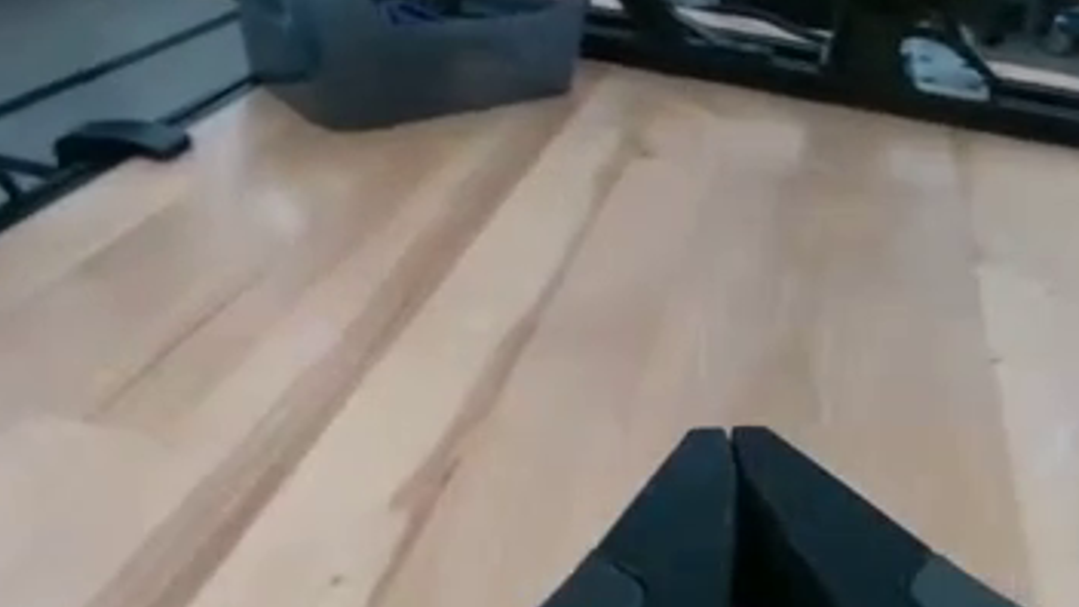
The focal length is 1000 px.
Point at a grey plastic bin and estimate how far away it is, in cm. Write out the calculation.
Position in the image: (366, 72)
Edges: (242, 33), (582, 13)
Size in the image = √((582 - 242)² + (33 - 13)²) = 341 px
True size ≈ 19.9 cm
Depth = focal length × true size / size in the image = 1000 × 19.9 / 341 = 58.4 cm
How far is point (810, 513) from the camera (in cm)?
8.3
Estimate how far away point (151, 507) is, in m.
0.290
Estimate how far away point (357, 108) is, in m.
0.541
